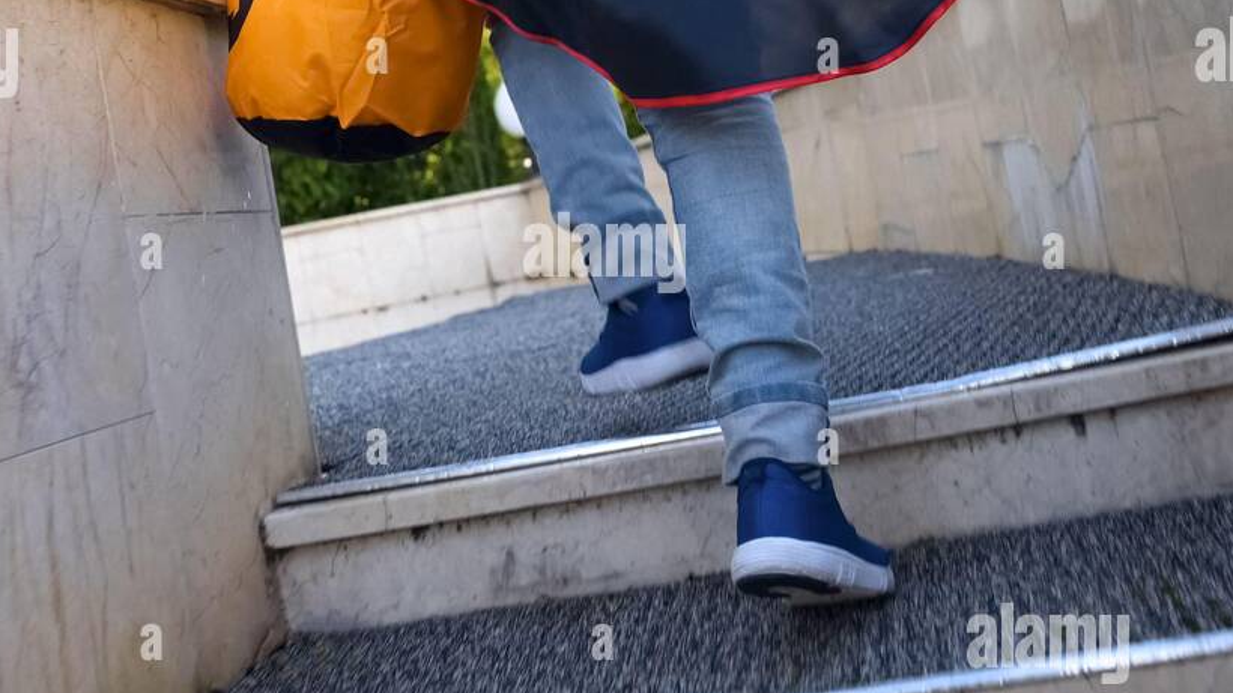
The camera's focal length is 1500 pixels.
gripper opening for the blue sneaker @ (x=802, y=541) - 7.5 centimetres
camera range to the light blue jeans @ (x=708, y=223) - 95.3 centimetres
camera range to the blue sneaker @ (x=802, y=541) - 88.8 centimetres
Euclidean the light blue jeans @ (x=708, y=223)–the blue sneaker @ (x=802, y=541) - 21.0 centimetres
